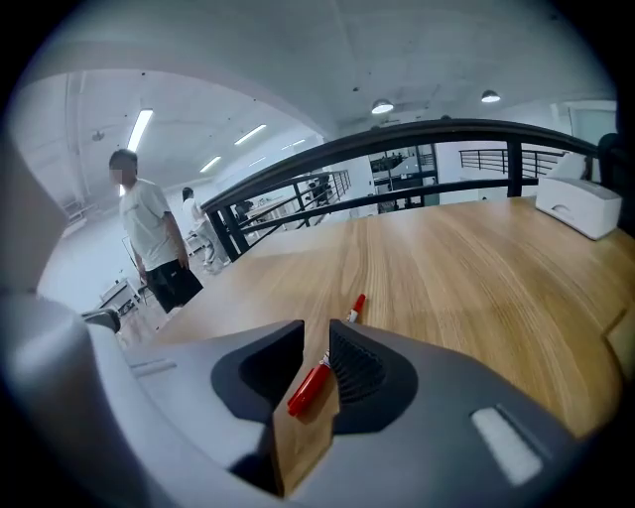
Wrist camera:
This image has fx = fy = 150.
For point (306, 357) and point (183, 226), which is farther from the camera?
point (183, 226)
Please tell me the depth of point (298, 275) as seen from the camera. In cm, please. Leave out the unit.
27.7
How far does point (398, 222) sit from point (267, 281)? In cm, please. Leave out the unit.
33.3
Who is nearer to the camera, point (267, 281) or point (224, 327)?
point (224, 327)
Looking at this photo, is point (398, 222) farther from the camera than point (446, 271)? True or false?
True
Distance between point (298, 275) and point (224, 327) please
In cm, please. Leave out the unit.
15.5
